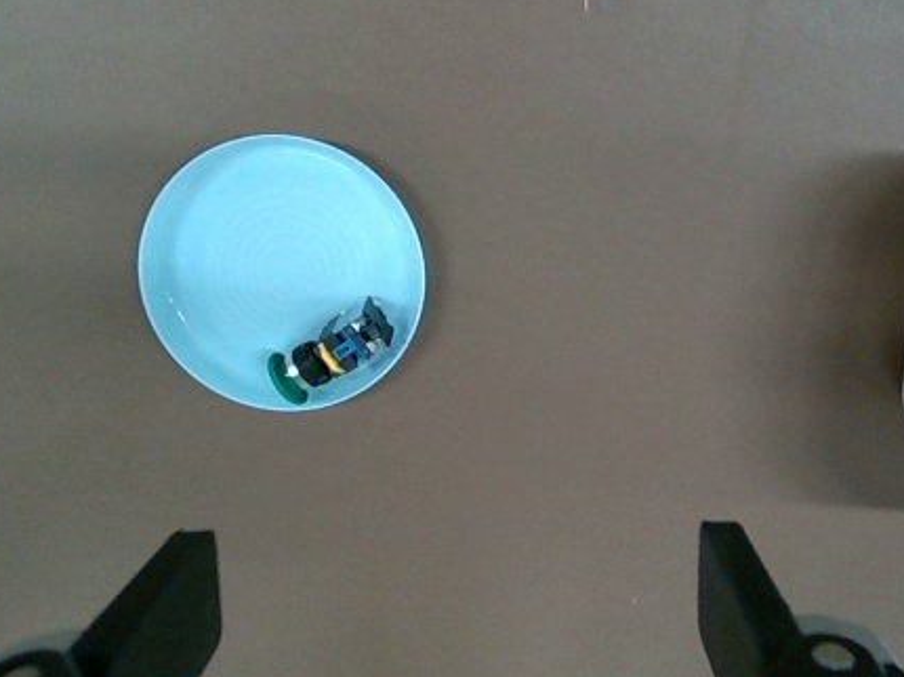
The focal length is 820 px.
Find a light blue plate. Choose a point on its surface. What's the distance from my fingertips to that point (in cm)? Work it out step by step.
Where the fingertips would meet: pixel (464, 542), depth ≈ 16.4 cm
Light blue plate: pixel (272, 230), depth ≈ 53.8 cm
Forward = object depth - fingertip depth = 53.8 - 16.4 = 37.4 cm
Right of the fingertips ≈ -15.0 cm
Down from the fingertips ≈ -6.5 cm
Total distance = √(forward² + right² + down²) = √(37.4² + (-15.0)² + (-6.5)²) = 40.8 cm
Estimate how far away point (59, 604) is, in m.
0.594
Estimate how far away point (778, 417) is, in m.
0.570
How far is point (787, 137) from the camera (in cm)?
53.0
